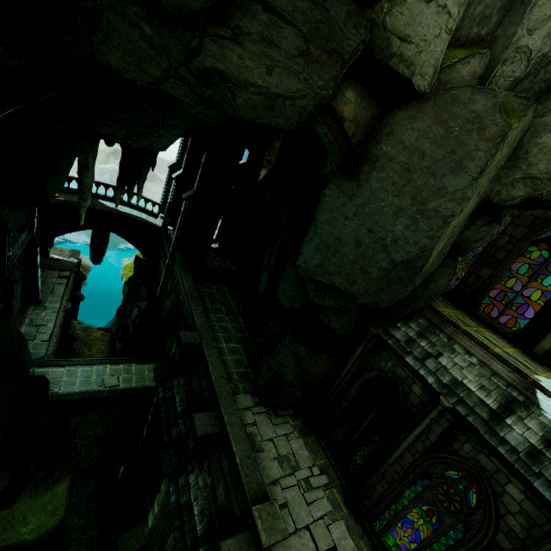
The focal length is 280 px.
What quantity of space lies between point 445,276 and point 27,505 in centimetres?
1826

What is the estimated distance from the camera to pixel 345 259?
29.2 ft

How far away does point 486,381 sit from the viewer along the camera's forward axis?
8.22 metres

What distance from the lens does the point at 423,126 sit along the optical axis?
686cm

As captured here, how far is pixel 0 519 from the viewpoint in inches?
406

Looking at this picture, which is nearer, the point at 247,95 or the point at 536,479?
the point at 247,95

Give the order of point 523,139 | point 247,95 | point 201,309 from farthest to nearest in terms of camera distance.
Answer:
1. point 201,309
2. point 523,139
3. point 247,95

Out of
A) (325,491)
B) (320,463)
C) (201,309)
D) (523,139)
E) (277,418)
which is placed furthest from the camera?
(201,309)

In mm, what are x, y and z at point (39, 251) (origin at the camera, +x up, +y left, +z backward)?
(1705, 17022, -19844)

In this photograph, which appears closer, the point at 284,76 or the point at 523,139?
the point at 284,76

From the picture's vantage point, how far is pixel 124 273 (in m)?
35.7

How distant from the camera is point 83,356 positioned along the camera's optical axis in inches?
983

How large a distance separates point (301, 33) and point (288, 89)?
914mm

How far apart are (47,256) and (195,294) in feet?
68.2

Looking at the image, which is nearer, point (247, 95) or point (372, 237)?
point (247, 95)

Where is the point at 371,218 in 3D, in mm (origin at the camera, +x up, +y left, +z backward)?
(1658, -2779, -7977)

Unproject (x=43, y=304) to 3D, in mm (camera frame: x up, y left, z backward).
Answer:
(-2254, 18133, -21531)

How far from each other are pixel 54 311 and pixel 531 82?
28564 mm

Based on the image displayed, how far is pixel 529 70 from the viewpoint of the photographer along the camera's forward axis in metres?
6.43

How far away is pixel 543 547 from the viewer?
6.17 metres

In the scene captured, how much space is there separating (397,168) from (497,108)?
2.32 meters

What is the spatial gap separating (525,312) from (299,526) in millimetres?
24258

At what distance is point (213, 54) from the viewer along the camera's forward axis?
500 cm
